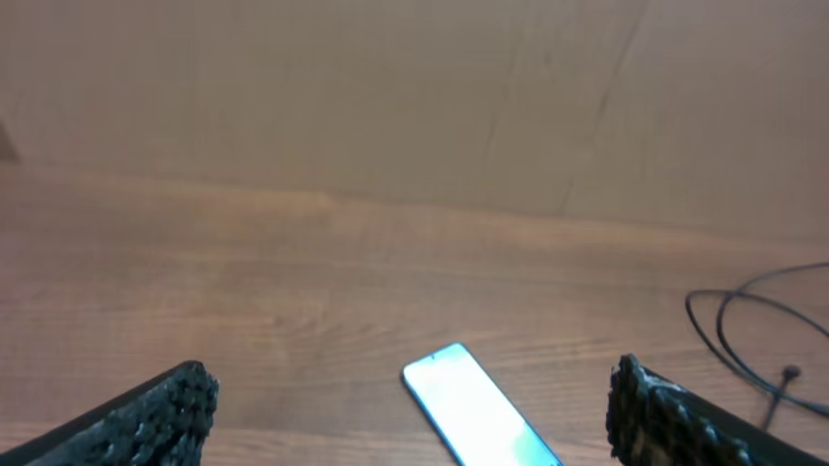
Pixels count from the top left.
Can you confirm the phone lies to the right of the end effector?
Yes
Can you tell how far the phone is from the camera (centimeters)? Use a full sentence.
Relative to the camera, the phone sits at a depth of 36.6 centimeters.
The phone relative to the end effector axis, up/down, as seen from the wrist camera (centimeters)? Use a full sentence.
From the hand camera's perspective, the phone is offset from the gripper centerline by 24.6 centimeters down.
